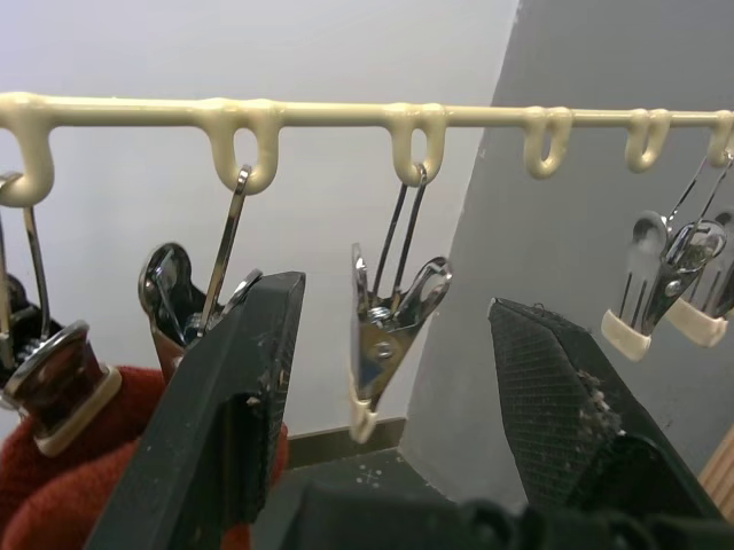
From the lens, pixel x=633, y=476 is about 0.064 meters away.
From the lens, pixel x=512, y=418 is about 0.091 meters away.
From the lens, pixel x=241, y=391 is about 0.064 meters away.
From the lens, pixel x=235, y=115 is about 0.120 meters away.
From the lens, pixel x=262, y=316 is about 0.078 meters away.
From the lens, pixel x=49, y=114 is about 0.110 meters away.
